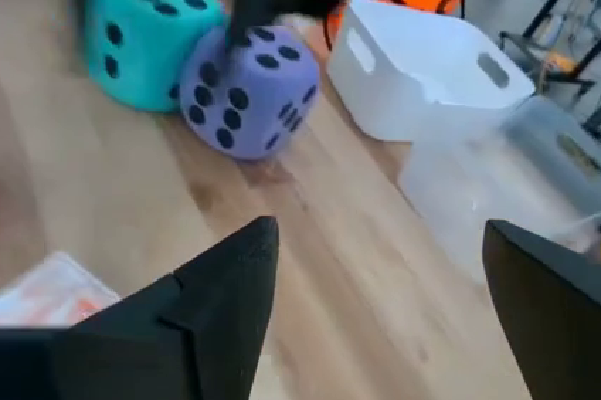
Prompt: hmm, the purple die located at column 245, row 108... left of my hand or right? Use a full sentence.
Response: Horizontally, the purple die located at column 245, row 108 is offset from the gripper to the left.

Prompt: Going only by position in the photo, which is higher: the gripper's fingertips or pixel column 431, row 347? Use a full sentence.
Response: In the photo, the gripper's fingertips appear higher than pixel column 431, row 347.

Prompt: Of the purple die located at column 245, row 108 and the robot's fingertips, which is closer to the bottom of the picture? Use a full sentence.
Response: The robot's fingertips are nearer the bottom of the picture than the purple die located at column 245, row 108.

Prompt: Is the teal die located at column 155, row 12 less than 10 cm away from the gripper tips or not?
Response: no

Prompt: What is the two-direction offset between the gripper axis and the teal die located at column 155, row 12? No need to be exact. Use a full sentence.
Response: The in-plane displacement from the gripper axis to the teal die located at column 155, row 12 amounts to 13 cm left and 4 cm up.

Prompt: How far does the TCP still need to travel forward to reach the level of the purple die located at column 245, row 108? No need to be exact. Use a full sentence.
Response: The fingertips would draw level with the purple die located at column 245, row 108 after a forward move of 21 cm.

